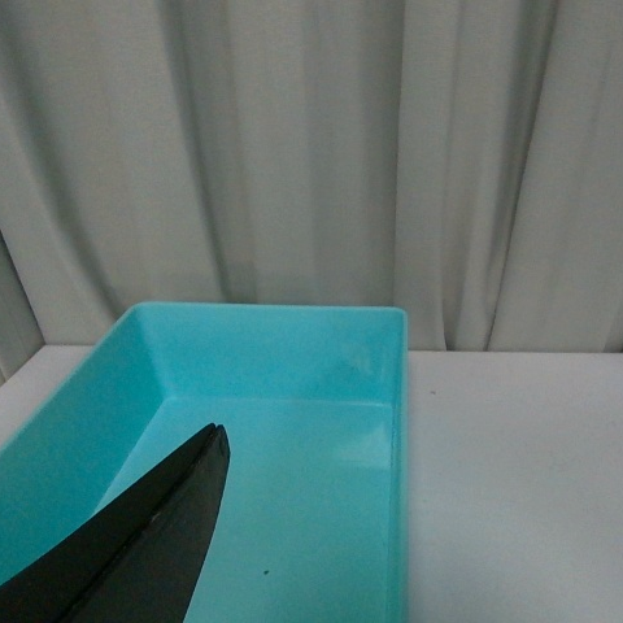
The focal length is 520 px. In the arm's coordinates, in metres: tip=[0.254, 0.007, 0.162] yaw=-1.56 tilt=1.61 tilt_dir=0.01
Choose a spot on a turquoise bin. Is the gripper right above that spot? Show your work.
Turquoise bin: pixel (305, 383)
Spot straight below the gripper: below the picture
Gap right in the picture ≈ -0.075 m
Gap up in the picture ≈ 0.318 m
Picture right, in the arm's axes = (cos(yaw), sin(yaw)) = (cos(-1.56), sin(-1.56)) = (0.011, -1.000)
Picture up, in the arm's axes = (-sin(yaw), cos(yaw)) = (1.000, 0.011)
Move = gap right * picture right + gap up * picture up = -0.075 * (0.011, -1.000) + 0.318 * (1.000, 0.011) = (0.317, 0.078) m
Target = tip + move = (0.254, 0.007) + (0.317, 0.078) = (0.571, 0.085) m
Distance to move = sqrt(0.317^2 + 0.078^2) = 0.326 m
Lined up (within 0.02 m)? 0.326 >= 0.02, so no
